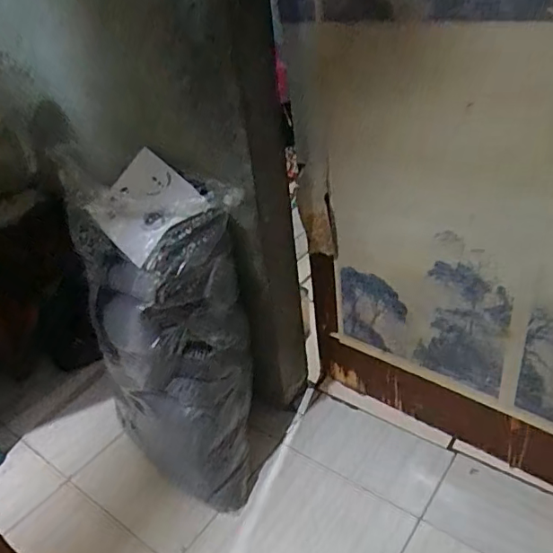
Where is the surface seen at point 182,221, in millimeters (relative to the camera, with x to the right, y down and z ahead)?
(-203, -119, 1144)

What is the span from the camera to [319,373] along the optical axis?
160.7cm

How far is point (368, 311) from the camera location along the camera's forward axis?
134.2cm

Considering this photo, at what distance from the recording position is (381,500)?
1275 millimetres

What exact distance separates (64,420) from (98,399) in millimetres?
113

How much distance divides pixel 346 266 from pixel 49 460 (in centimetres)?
99.3

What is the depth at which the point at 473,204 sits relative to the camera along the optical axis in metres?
1.000

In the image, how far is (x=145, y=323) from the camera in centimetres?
115.5

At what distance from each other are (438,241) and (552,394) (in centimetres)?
38.7

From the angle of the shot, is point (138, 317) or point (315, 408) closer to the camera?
point (138, 317)

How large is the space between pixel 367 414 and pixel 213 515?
499 millimetres

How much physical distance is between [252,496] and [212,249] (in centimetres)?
60.9

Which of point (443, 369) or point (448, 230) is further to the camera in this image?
point (443, 369)

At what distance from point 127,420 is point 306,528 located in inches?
22.46

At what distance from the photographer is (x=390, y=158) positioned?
1.066 metres

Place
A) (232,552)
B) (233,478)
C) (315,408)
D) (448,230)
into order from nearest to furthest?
(448,230)
(232,552)
(233,478)
(315,408)

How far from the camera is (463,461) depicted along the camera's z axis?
131.7 cm

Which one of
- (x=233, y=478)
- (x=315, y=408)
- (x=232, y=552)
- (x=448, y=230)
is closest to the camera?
(x=448, y=230)

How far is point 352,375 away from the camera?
152.6 cm

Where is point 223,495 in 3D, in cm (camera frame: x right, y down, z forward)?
(-13.0, 53.0, 128.6)

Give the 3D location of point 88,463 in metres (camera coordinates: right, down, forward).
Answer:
(-0.518, 0.516, 1.460)

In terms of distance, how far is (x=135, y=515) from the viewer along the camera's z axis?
1.315 metres

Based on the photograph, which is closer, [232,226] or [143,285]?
[143,285]
